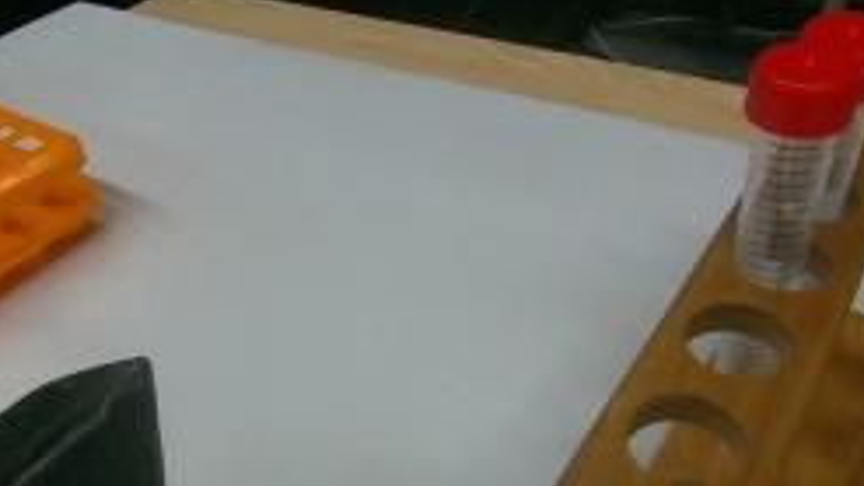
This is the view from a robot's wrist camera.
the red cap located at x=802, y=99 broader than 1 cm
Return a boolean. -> True
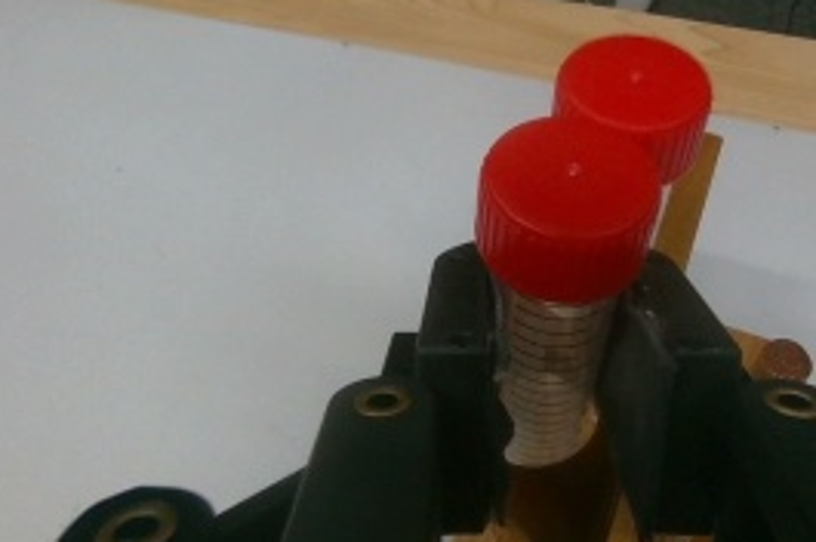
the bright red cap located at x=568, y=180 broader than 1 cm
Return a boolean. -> True
